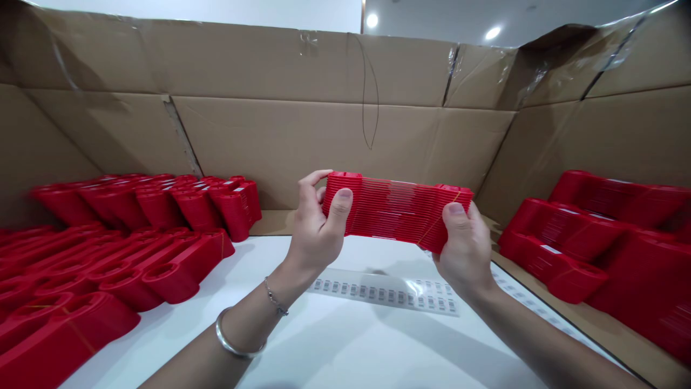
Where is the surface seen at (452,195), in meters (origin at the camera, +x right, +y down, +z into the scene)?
(0.098, 0.004, 0.171)

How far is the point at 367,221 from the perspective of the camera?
0.608 feet

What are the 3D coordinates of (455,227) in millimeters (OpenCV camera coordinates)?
(92, 42, 155)

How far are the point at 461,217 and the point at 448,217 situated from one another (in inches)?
0.40

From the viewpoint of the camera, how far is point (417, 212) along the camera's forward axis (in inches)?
7.06

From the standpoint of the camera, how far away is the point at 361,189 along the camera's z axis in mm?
178

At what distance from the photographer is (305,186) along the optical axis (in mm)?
169

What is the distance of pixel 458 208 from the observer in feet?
0.52

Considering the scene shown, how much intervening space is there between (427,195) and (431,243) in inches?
2.69

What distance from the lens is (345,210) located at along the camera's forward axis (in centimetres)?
15.9

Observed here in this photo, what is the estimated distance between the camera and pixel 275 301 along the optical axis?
149mm

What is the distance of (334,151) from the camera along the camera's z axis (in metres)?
0.51

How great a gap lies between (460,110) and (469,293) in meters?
0.60

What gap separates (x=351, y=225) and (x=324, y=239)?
0.04 meters

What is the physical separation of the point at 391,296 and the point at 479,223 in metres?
0.23

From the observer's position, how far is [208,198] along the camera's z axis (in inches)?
15.58

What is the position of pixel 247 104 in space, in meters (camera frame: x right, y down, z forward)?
(-0.269, -0.302, 0.451)

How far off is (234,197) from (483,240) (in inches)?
17.88
